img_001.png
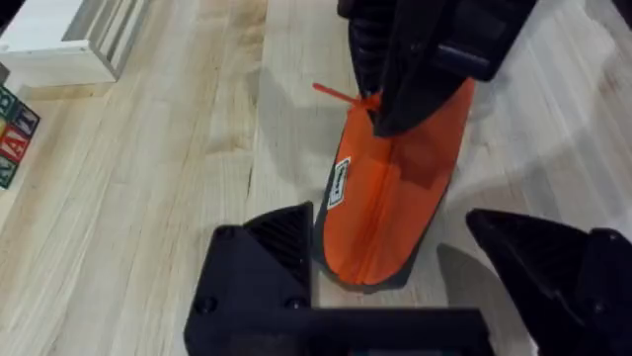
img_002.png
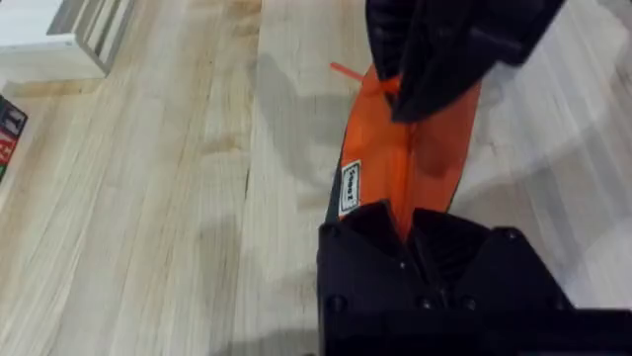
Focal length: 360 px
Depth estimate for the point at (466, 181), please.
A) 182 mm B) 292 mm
B
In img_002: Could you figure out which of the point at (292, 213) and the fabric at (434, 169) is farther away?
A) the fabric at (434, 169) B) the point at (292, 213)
B
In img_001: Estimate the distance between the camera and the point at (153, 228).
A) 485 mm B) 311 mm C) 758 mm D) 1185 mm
B
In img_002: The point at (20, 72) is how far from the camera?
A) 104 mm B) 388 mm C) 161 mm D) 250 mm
B
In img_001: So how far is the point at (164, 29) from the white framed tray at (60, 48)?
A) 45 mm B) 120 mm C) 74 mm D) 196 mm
B
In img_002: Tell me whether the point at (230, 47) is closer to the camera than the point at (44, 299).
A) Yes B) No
B
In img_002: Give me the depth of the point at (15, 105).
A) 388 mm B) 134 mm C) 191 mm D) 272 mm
A
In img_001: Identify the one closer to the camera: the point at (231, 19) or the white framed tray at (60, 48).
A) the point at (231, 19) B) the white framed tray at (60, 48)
B
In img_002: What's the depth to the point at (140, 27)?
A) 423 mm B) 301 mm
A
